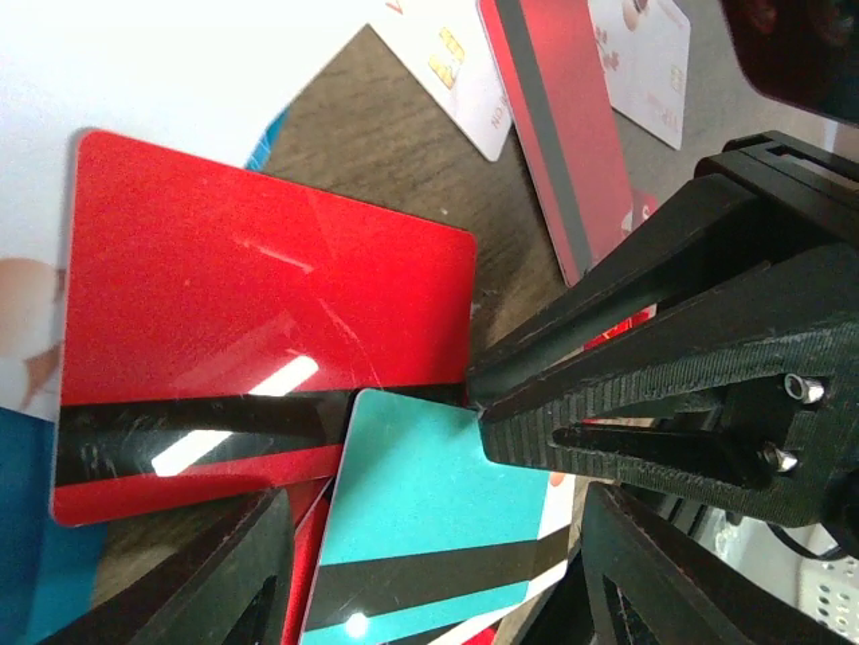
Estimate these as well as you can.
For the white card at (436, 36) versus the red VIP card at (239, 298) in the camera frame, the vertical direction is up.
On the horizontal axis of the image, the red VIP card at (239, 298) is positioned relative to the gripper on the left.
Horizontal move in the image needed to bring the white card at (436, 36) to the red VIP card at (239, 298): left.
